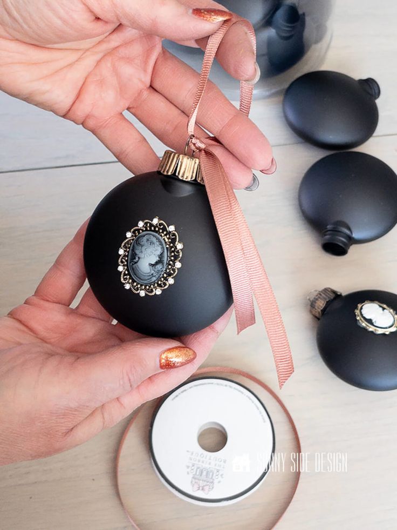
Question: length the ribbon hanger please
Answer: 6.8in

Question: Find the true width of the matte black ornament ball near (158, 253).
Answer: 3.1in

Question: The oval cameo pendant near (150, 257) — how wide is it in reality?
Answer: 1.2in

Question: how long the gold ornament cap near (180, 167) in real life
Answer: 0.8in

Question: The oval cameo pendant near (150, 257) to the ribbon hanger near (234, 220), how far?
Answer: 1.7in

